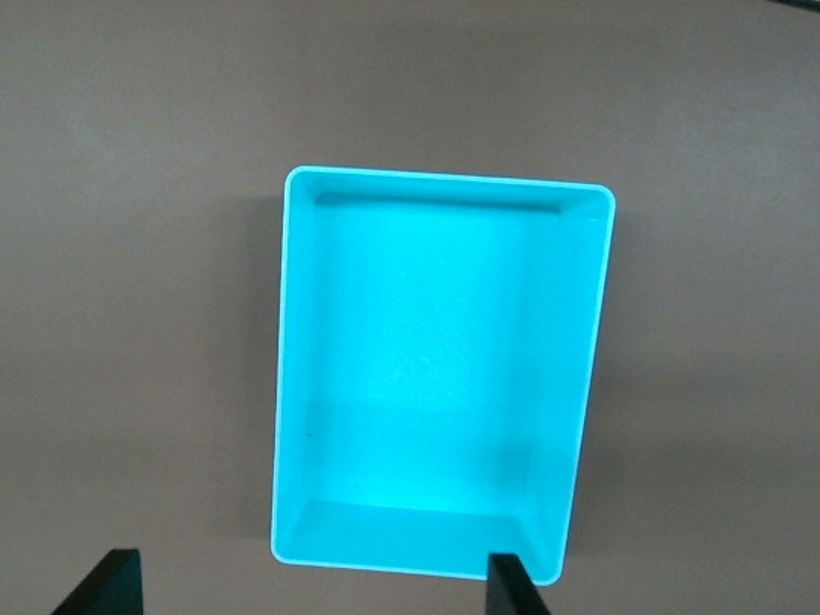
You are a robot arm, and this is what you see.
Along its own axes, the gripper should go toward the turquoise bin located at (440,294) by 9.0 cm to the right and 6.7 cm up.
The approach depth from the fingertips to the turquoise bin is about 38.6 cm.
